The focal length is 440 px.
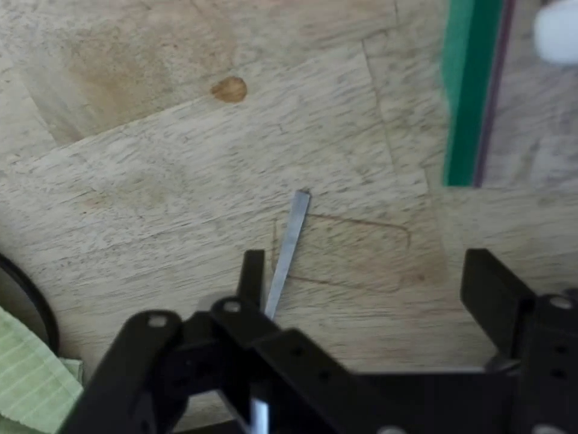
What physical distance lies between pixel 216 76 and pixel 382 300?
145mm

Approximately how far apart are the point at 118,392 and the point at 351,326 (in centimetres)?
18.2

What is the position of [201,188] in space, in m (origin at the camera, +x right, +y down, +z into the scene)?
(-0.046, -0.015, 0.234)

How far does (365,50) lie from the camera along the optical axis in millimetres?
192

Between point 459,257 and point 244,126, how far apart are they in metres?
0.126

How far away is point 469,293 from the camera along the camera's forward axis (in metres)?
0.161

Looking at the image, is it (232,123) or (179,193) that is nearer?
(232,123)

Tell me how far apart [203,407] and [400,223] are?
0.190m

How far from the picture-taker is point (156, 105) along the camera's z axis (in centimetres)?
21.9

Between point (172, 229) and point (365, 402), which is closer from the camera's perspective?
point (365, 402)

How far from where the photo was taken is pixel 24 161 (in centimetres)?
24.8

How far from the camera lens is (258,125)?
214 mm

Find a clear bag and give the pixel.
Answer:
[551,126]

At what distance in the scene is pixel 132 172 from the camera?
0.238 metres

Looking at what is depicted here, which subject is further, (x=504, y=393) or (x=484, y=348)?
(x=484, y=348)

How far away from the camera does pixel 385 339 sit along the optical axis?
0.830ft

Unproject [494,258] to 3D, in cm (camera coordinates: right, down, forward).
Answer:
(6.9, 1.4, 14.9)

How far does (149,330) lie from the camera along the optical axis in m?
0.107
